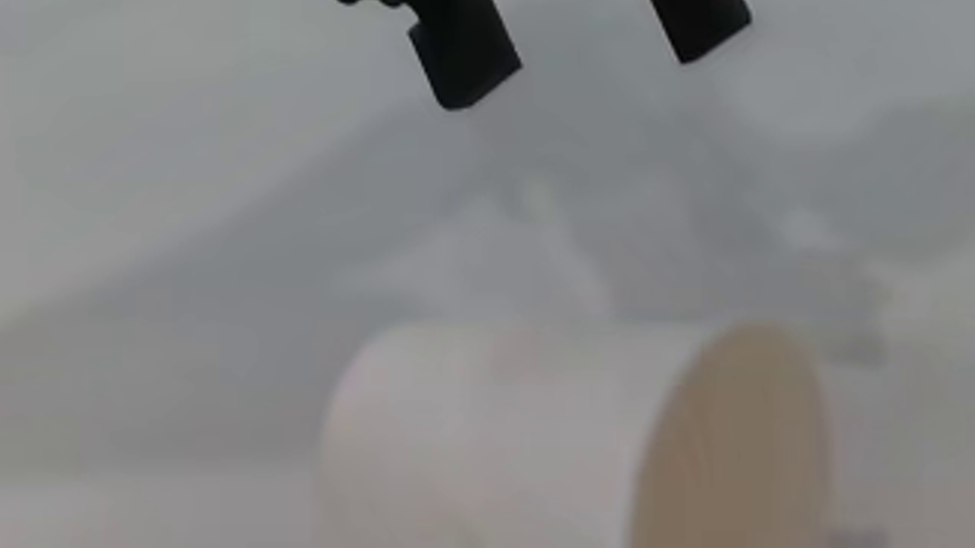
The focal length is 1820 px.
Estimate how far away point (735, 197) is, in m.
0.522
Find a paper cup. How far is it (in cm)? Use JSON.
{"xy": [591, 504], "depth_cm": 31.1}
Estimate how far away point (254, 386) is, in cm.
45.9
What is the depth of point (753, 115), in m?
0.567
